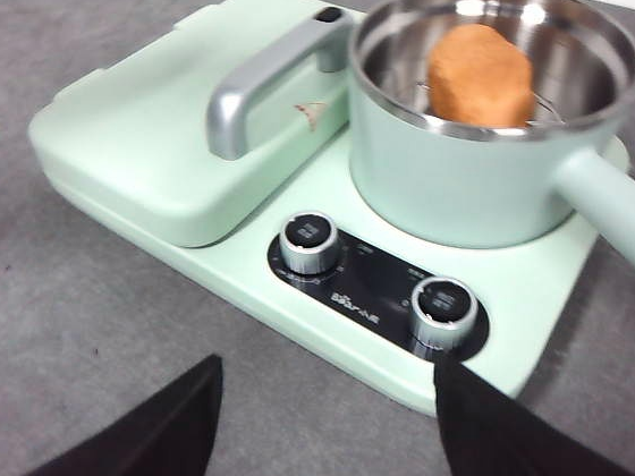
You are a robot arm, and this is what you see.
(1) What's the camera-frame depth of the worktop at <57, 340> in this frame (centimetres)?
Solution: Roughly 33.3 cm.
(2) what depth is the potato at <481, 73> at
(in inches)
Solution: The potato at <481, 73> sits about 10.9 in away.
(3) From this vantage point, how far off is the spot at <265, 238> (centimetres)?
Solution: Approximately 31.2 cm.
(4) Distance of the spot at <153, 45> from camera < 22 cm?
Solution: No
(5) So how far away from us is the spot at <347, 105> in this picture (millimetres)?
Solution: About 364 mm.
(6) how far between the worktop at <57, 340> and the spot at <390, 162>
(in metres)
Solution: Looks like 0.240 m.
